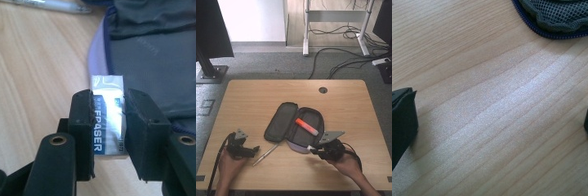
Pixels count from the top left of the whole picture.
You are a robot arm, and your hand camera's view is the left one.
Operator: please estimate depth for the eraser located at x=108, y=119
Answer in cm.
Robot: Roughly 9.7 centimeters
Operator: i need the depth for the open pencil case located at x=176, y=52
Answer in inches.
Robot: Roughly 7.8 inches
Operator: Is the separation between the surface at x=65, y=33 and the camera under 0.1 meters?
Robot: No
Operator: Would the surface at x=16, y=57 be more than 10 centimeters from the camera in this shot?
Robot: Yes
